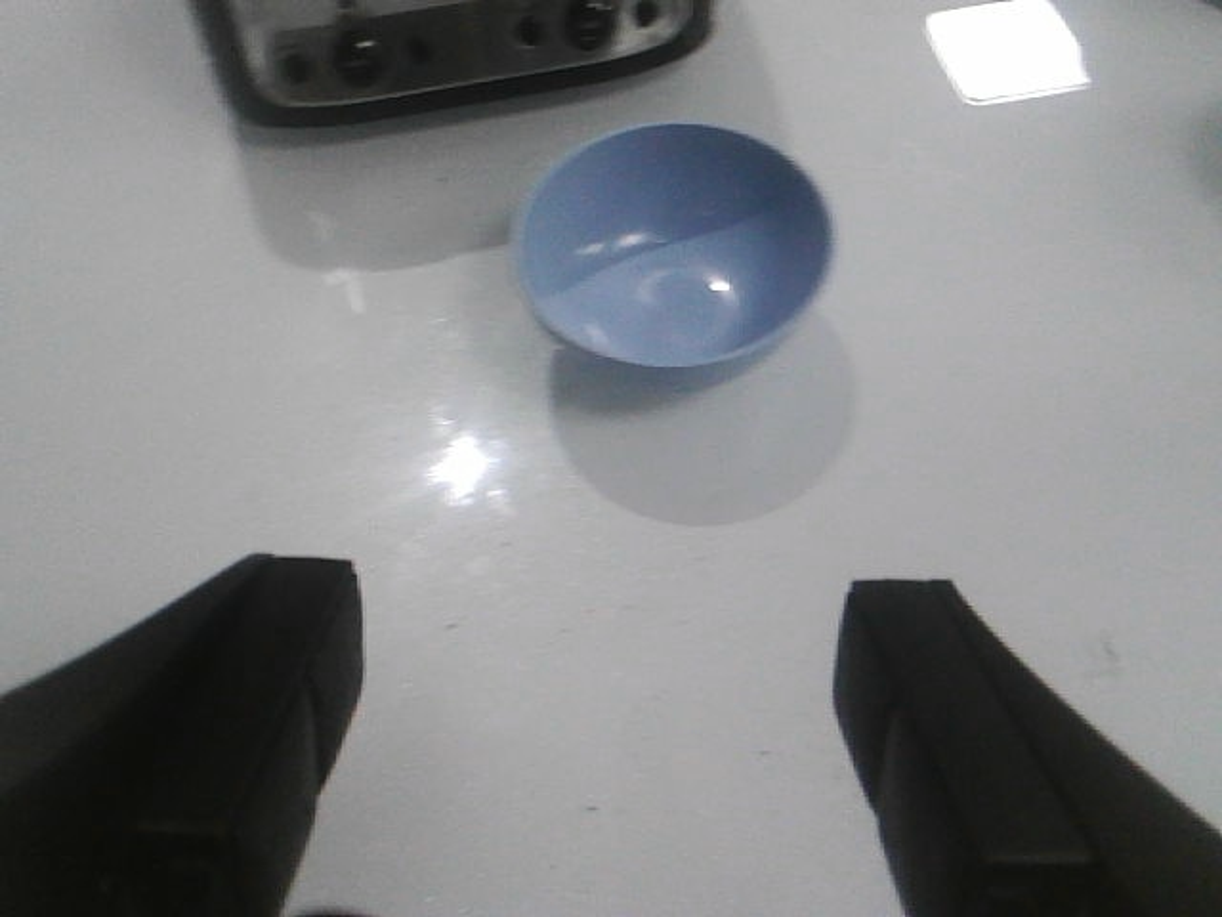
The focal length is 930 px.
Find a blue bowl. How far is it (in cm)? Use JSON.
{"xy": [673, 247], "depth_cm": 44.8}
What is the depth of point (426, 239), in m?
0.47
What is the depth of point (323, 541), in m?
0.38
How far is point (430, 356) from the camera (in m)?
0.43
